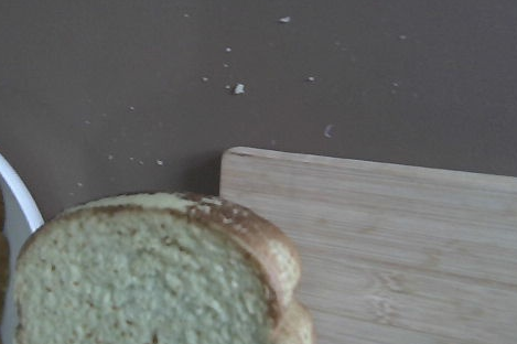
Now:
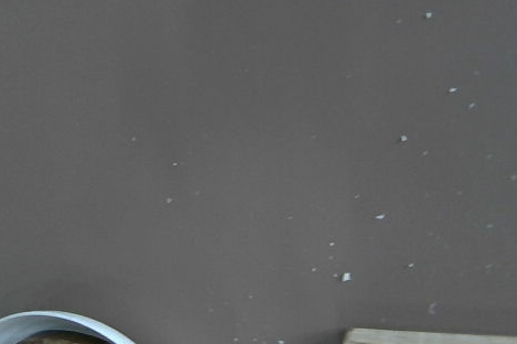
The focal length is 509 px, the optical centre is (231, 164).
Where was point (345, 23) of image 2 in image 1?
out of view
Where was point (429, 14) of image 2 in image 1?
out of view
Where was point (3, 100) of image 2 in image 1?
out of view
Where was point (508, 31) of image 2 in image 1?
out of view
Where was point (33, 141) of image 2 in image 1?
out of view
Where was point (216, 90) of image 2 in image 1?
out of view
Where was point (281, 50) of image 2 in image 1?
out of view
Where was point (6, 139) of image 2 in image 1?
out of view
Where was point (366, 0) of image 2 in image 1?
out of view
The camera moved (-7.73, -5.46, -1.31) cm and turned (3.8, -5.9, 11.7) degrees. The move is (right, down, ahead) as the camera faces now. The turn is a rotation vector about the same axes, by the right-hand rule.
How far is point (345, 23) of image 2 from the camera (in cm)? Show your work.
Same point in image 1: out of view, so can't triangulate
Estimated depth ≈ 24.7 cm
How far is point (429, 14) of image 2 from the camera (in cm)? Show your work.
Same point in image 1: out of view, so can't triangulate
Estimated depth ≈ 23.2 cm
